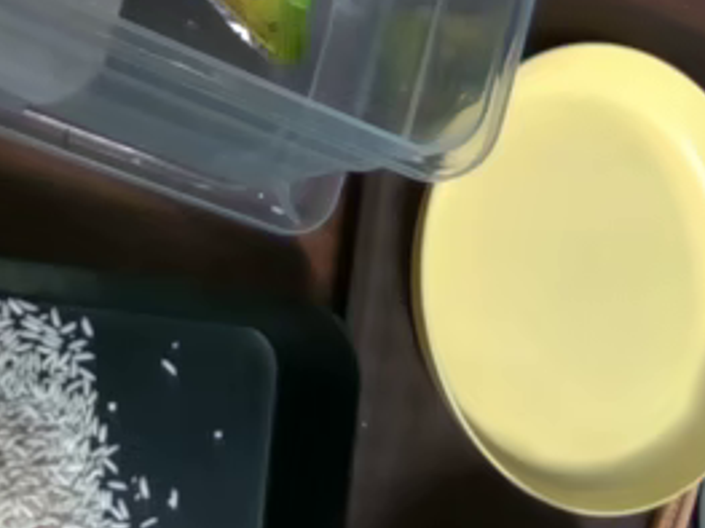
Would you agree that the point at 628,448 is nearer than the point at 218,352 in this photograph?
No

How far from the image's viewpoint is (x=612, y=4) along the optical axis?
0.393m

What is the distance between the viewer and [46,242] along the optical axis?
0.274 meters

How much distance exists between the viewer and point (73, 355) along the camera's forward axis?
27.1 centimetres

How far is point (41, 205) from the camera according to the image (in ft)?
0.893

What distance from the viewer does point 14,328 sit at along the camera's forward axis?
0.262 metres

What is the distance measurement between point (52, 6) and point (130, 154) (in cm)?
10.7

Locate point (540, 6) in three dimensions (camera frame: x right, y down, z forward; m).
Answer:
(0.074, -0.103, 0.372)

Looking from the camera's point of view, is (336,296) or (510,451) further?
(510,451)

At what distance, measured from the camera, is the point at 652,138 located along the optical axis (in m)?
0.392

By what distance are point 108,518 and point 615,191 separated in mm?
247

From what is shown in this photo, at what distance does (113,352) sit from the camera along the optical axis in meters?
0.278

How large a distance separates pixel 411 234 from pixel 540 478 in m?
0.109

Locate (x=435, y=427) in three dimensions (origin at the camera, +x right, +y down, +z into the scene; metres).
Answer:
(0.031, 0.063, 0.338)

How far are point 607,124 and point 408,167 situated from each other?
0.184m

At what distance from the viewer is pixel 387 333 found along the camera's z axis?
330 mm

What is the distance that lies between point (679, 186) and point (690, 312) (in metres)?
0.055

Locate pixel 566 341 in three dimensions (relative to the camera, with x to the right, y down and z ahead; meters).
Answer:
(0.086, 0.032, 0.370)

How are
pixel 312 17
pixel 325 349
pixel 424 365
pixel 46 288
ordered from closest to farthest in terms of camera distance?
pixel 46 288
pixel 325 349
pixel 312 17
pixel 424 365

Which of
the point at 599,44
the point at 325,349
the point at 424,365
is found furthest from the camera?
the point at 599,44

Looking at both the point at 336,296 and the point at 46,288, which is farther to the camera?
the point at 336,296

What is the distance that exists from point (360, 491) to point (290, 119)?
16.5 centimetres

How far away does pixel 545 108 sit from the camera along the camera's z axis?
0.364m
